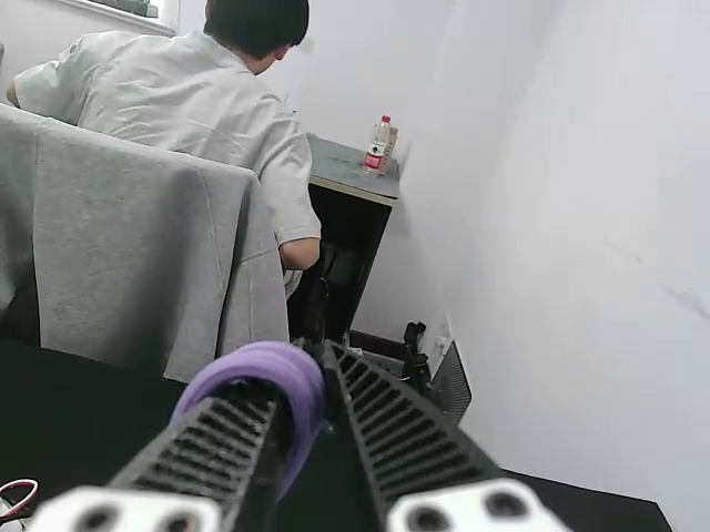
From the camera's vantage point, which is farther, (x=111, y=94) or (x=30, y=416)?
(x=111, y=94)

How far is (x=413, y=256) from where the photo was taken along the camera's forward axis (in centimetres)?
191.7

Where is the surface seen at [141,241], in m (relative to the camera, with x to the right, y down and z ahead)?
(-0.283, -0.027, 0.691)

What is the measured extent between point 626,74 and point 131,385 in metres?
1.026

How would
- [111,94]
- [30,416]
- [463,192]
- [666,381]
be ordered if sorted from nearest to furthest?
[30,416]
[666,381]
[111,94]
[463,192]

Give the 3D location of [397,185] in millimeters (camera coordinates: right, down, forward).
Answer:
(181, -269, 1802)

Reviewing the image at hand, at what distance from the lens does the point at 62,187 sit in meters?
0.675

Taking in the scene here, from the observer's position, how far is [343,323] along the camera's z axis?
2.117 metres

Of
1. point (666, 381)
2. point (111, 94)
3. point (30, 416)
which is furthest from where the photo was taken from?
point (111, 94)

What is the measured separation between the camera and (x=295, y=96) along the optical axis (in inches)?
76.55

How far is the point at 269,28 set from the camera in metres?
0.928

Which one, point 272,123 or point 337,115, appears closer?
point 272,123

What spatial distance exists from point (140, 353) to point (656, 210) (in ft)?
2.677

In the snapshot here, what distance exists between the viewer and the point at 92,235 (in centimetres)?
67.9

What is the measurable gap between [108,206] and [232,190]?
0.540ft

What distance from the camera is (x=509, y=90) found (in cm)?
164.9

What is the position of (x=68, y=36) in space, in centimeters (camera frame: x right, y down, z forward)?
(-102.6, -82.6, 184.5)

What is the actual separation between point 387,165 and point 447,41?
47.1 centimetres

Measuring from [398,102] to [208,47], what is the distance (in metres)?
1.103

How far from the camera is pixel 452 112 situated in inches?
68.82

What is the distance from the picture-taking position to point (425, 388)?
162.9 cm

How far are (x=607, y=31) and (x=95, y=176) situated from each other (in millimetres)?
1091

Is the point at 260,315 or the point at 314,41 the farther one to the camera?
the point at 314,41
